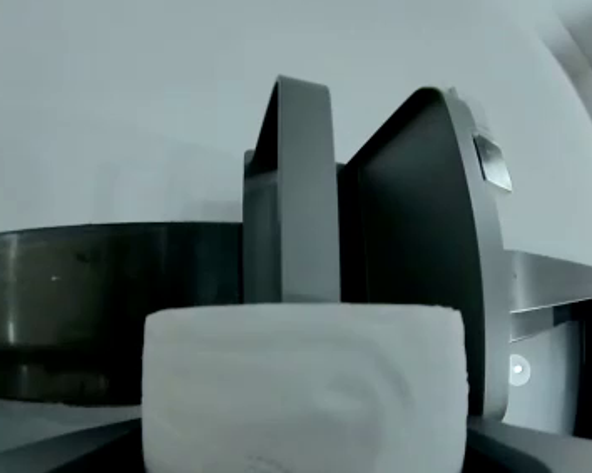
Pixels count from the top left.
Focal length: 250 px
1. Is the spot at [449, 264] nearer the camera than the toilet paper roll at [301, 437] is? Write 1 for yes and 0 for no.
0
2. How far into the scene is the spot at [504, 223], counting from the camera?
34 cm or so.
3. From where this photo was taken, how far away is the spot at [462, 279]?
About 9 cm.
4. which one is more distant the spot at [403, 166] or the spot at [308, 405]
The spot at [403, 166].
